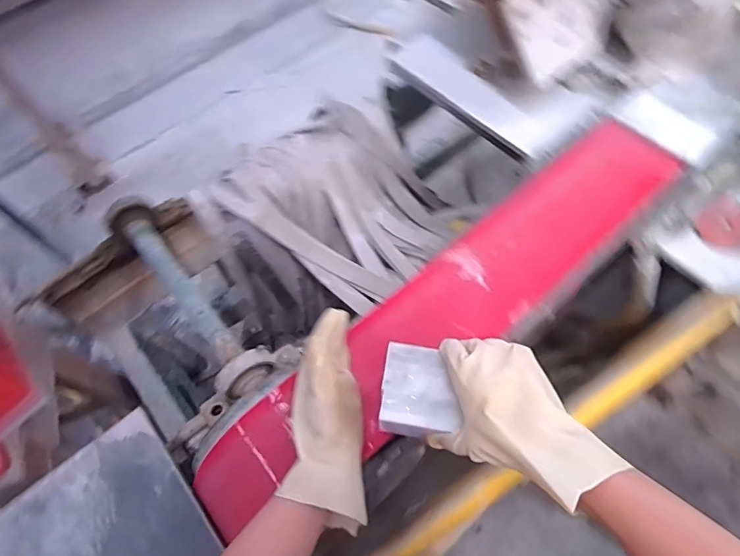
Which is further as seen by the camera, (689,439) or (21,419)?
(689,439)

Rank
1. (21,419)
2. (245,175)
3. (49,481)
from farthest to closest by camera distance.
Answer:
1. (245,175)
2. (21,419)
3. (49,481)

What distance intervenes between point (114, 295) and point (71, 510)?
0.500 meters

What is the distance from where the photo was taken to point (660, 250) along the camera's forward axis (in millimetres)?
703

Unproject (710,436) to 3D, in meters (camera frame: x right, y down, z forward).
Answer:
(0.567, 0.264, 0.786)

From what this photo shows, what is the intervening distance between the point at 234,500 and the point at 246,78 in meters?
1.903

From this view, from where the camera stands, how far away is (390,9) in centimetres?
222.6

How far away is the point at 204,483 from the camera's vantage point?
0.572 meters

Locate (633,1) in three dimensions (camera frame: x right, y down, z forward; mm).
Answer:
(466, -488, 833)

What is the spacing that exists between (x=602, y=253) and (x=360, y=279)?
0.487 meters

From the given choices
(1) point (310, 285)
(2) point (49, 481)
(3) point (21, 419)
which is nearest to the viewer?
(2) point (49, 481)

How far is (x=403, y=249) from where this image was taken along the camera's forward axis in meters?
1.055

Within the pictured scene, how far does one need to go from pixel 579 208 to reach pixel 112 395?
1007mm

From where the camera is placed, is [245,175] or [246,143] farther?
[246,143]

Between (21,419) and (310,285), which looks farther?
(310,285)

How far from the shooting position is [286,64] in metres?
2.083

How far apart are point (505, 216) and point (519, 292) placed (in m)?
0.113

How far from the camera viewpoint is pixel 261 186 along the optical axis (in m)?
1.044

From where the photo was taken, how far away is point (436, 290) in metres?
0.638

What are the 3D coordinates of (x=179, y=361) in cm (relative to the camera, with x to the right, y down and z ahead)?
(-53.4, 23.3, 132.1)

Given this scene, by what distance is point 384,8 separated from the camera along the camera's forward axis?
2.261 m

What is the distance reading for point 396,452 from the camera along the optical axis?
0.545 meters

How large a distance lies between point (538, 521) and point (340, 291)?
753 millimetres
